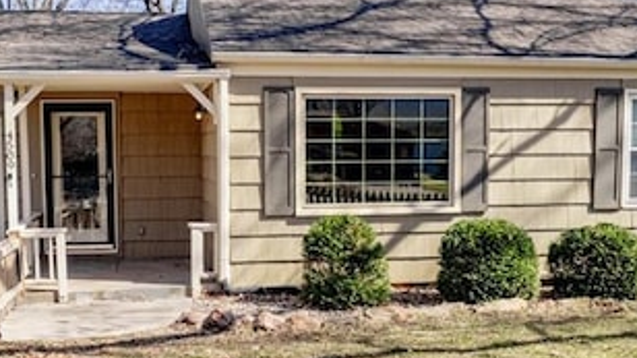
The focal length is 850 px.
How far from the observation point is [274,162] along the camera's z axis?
9.34 metres

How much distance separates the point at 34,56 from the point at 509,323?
628 cm

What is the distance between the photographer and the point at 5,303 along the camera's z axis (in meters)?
7.96

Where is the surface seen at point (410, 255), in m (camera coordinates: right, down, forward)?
(1.05, 0.89, 9.88)

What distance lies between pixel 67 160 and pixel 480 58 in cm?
558

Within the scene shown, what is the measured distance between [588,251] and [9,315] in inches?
239

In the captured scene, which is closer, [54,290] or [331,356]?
[331,356]

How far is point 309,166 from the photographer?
31.3ft

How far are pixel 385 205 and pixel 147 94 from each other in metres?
3.78

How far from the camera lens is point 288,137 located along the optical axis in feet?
30.8

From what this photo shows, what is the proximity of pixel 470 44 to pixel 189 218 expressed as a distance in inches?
172

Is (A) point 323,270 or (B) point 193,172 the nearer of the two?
(A) point 323,270

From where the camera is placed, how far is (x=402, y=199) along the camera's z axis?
9830mm

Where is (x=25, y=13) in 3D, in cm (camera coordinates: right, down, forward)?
(-425, -240, 1223)

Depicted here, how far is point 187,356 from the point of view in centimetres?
671

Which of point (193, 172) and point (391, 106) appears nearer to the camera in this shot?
point (391, 106)

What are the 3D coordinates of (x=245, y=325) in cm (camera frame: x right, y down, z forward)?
(-68, 135, 775)

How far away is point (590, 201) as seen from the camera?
33.7 ft

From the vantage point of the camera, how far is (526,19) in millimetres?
10945

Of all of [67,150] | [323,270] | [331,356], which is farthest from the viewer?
[67,150]

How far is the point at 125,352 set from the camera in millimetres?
6811

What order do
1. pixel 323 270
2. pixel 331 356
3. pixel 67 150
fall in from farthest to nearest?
pixel 67 150, pixel 323 270, pixel 331 356

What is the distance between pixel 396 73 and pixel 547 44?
1934mm
